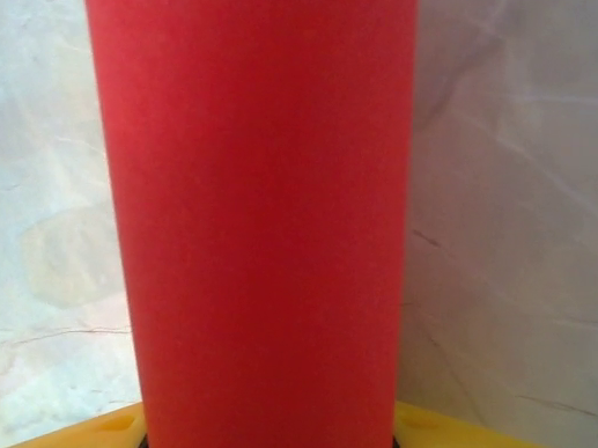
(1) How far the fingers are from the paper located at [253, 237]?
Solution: 56 millimeters
